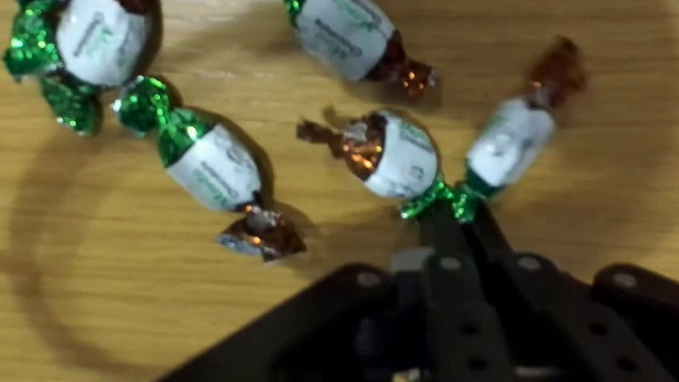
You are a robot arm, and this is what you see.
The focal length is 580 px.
Q: Point to a candy. Answer "none" if you can't see it.
A: x=510, y=141
Q: Tell me how far into the scene the spot at pixel x=155, y=9 sits, measured from the camera. Measure in centimeters.
A: 15.2
Q: what depth is the spot at pixel x=73, y=350 at
Measure in centimeters.
A: 19.6
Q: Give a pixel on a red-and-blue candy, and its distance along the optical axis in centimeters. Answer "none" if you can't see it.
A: none
